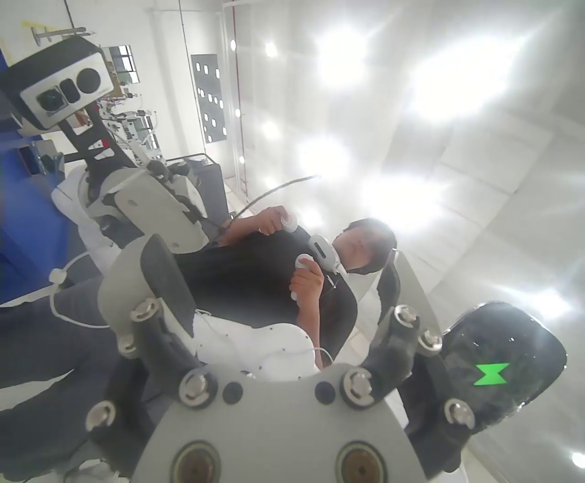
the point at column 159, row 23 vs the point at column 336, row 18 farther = the point at column 159, row 23
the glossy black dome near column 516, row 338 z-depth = 0.31 m
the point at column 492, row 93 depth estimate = 2.99 m
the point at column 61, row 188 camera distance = 0.23 m
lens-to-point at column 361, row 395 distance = 0.05 m
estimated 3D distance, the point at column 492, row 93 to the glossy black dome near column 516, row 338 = 4.54 m
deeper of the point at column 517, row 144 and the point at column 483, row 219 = the point at column 483, row 219
